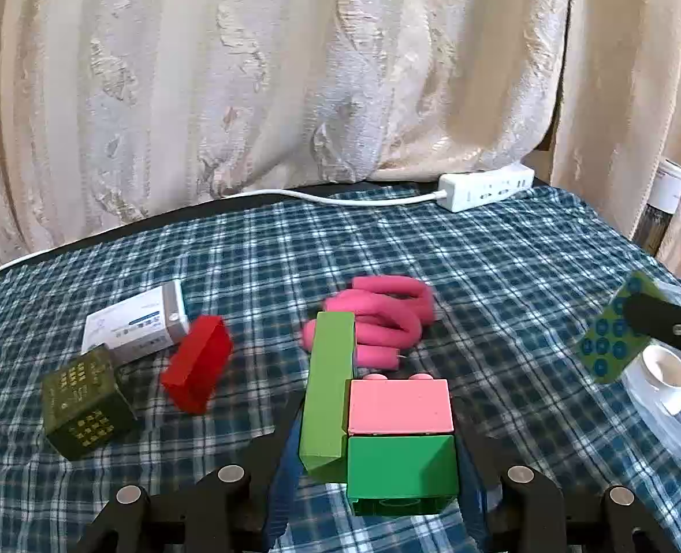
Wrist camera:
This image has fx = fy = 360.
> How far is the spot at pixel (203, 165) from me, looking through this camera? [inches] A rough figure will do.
17 in
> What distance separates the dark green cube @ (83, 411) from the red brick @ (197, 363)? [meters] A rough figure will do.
0.09 m
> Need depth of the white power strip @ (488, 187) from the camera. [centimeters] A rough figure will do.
45 cm
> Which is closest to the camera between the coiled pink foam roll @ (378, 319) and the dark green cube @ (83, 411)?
the dark green cube
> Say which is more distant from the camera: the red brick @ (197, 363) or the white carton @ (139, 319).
the white carton
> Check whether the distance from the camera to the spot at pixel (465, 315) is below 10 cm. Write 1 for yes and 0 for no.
0
